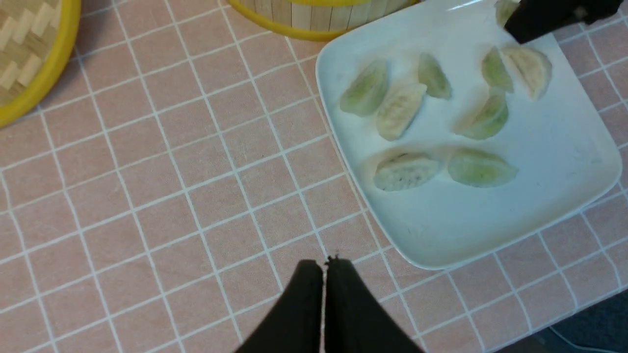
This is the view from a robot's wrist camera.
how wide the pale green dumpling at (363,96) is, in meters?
0.032
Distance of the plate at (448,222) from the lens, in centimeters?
40.4
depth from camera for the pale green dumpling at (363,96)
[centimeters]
40.9
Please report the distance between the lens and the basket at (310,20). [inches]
15.9
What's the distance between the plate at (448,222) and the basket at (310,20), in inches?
8.8
